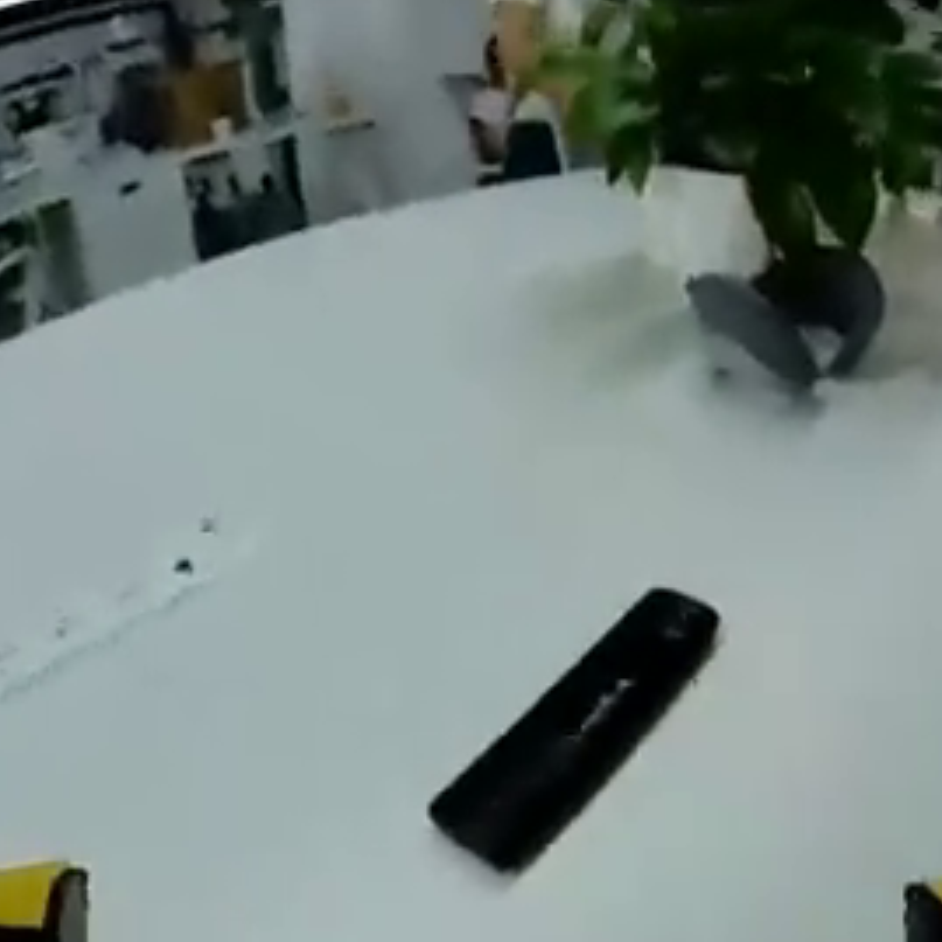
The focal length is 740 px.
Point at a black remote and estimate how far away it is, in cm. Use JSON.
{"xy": [534, 779], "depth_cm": 25.1}
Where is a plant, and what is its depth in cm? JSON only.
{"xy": [800, 89], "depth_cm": 44.9}
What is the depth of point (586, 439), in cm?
45.7
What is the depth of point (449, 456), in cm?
44.6
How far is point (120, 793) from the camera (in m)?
0.256
